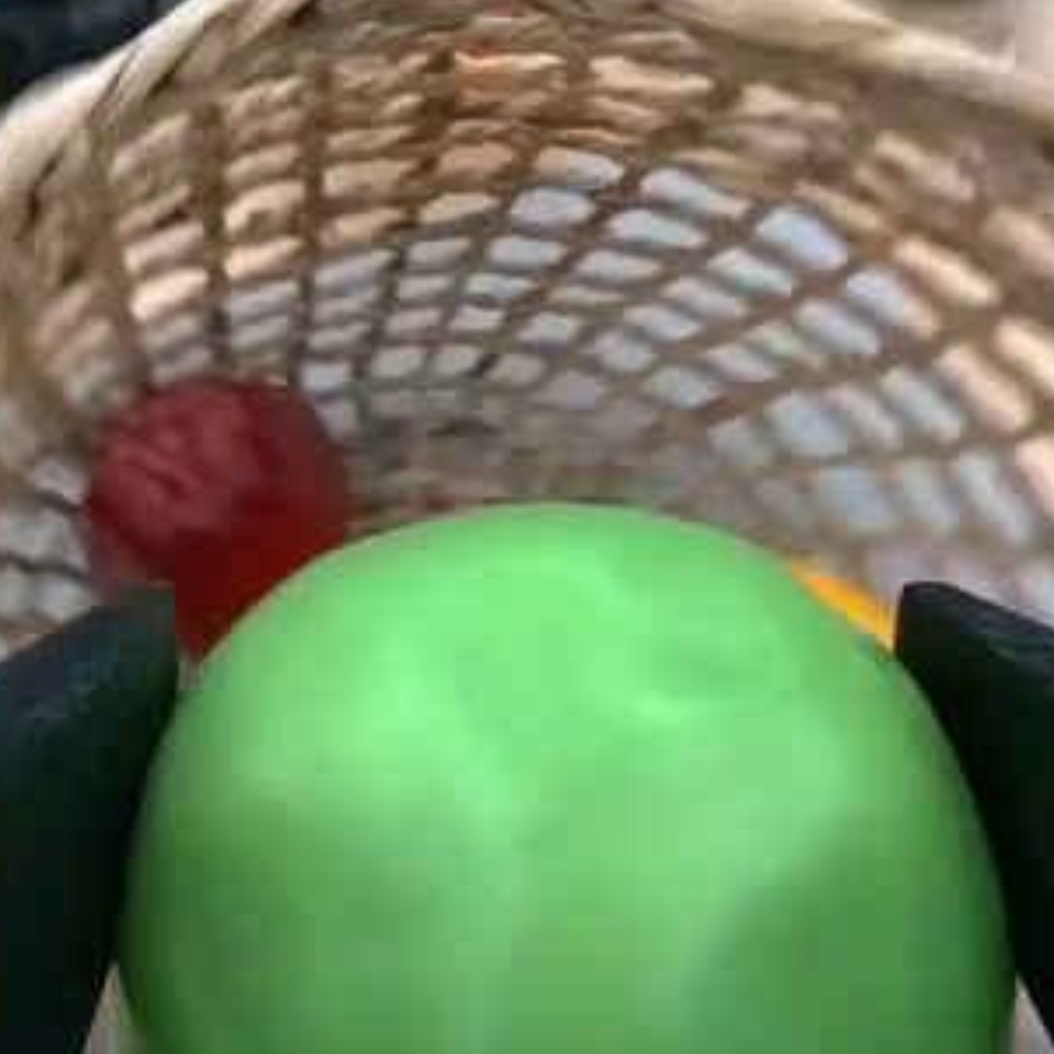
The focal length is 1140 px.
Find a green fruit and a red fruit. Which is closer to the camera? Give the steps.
Green fruit: at (562, 821), depth ≈ 7.3 cm
Red fruit: at (218, 505), depth ≈ 28.8 cm
Depths: 7.3 < 28.8
Closer: green fruit
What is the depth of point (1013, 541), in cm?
26.9
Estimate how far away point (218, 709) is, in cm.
8.5
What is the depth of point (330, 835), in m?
0.075
